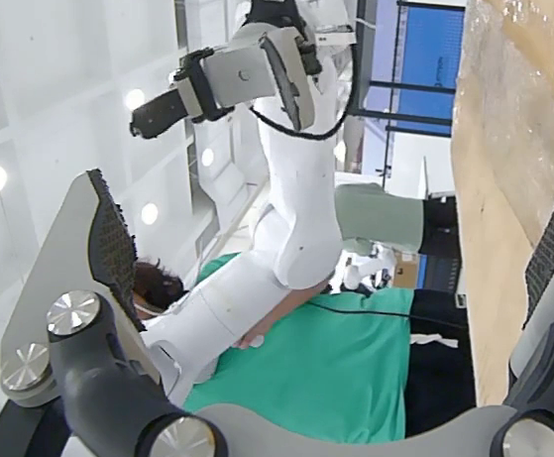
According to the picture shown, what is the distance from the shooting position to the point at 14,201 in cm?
410.1

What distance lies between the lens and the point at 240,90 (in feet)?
1.180

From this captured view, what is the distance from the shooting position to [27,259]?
4.331m

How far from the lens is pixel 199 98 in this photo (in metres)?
0.362

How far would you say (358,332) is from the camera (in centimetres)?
92.2

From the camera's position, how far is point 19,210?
4.153m

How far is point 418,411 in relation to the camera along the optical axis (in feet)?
2.817
